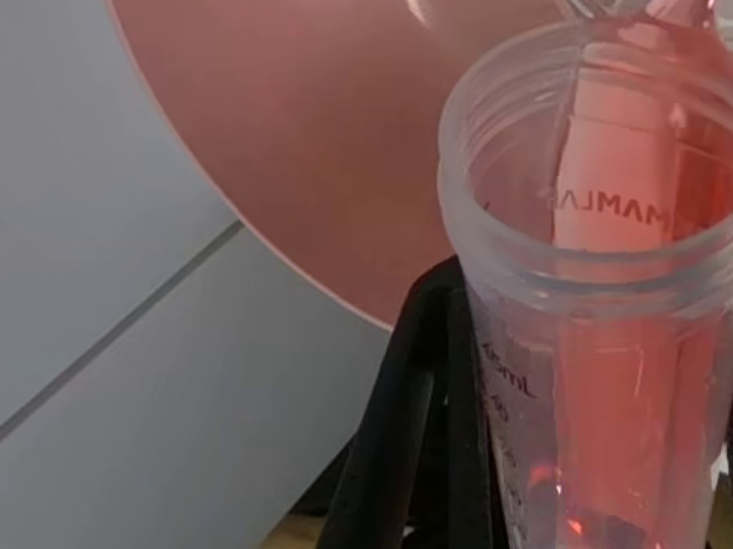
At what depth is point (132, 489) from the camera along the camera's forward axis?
0.524 m

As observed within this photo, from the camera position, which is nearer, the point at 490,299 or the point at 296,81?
the point at 490,299

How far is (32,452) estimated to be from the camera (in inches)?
16.72

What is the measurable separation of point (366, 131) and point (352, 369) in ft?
1.460

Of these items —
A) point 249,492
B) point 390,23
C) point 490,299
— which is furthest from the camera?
point 249,492

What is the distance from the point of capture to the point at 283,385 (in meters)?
0.621

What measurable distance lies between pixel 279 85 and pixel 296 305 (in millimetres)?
294

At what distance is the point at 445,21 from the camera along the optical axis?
0.913 feet

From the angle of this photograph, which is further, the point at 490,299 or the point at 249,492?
the point at 249,492

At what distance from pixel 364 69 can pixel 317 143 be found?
0.084ft

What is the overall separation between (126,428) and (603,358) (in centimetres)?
40.9

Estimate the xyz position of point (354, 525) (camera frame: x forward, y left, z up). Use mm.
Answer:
(87, 1, -22)

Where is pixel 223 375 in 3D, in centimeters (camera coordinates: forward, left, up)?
(54.2, 7.4, -5.5)

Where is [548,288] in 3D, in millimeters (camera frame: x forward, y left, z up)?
(96, -18, -1)

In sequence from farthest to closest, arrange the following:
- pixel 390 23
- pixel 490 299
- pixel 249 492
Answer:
pixel 249 492, pixel 390 23, pixel 490 299

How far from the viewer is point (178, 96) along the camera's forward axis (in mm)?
279

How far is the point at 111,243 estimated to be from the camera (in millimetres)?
400

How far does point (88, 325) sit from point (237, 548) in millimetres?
365

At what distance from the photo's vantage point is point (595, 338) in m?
0.098

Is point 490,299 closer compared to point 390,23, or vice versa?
point 490,299

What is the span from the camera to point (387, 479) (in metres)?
0.093

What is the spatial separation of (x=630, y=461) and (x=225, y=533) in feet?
2.013

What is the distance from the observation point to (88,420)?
0.448 m
